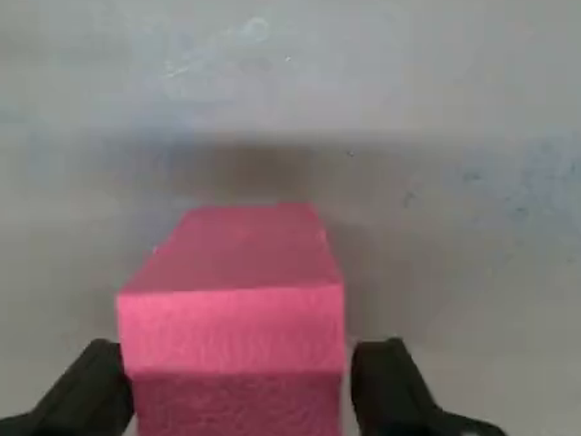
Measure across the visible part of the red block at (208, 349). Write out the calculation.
Real span ~ 5.2 cm
Opposite edges: (122, 355), (346, 342)
Span in the image = sqrt((346 - 122)**2 + (355 - 342)**2) = 224 px
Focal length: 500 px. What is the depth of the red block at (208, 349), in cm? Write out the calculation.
Distance = focal length * real span / span in the image = 500 * 5.2 / 224 = 11.6 cm
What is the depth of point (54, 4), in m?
0.228
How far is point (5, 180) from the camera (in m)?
0.240
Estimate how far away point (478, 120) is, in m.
0.245
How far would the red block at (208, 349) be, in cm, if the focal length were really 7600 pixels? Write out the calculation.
Distance = focal length * real span / span in the image = 7600 * 5.2 / 224 = 176.4 cm
